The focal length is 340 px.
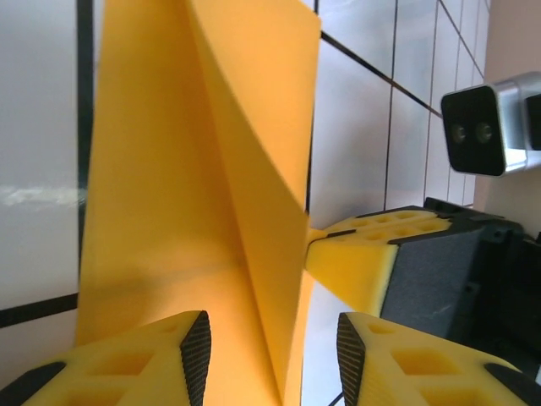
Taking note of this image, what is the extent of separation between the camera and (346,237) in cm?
15.1

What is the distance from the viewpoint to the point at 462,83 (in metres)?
0.407

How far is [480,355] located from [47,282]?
0.313 feet

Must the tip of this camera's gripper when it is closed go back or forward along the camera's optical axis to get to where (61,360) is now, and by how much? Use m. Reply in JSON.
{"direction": "back", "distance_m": 0.028}

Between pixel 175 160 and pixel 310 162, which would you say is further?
pixel 310 162

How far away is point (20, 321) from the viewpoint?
7.3cm

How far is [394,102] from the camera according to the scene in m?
0.235

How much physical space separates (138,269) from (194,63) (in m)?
0.064

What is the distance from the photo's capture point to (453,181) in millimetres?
406

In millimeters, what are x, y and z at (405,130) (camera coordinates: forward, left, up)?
(257, -105, 57)

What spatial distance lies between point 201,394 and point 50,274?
1.95 inches

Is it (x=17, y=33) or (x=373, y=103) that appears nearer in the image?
(x=17, y=33)

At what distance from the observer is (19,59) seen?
0.228 ft

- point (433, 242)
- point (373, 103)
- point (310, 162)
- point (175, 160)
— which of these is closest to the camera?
point (175, 160)

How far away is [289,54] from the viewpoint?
139mm

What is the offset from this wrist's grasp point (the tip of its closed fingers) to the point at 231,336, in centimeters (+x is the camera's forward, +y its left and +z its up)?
(3.2, 1.6, -1.5)

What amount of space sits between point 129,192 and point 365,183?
15.3 centimetres

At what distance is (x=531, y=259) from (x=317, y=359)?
11.0cm

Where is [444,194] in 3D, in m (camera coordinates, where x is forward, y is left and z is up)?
(0.373, -0.196, 0.012)

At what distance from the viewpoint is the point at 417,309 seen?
136 mm

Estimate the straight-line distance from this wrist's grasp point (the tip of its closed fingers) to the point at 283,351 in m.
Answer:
0.052

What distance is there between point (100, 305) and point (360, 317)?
2.65 inches

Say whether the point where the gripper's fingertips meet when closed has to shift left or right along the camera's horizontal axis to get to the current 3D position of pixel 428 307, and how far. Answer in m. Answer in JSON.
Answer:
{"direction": "right", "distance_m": 0.064}

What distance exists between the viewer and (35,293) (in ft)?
0.246

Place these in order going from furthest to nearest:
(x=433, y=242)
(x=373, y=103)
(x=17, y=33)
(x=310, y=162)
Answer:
(x=373, y=103) → (x=310, y=162) → (x=433, y=242) → (x=17, y=33)

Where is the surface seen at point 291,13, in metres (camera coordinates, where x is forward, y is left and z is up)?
(0.137, -0.009, 0.079)
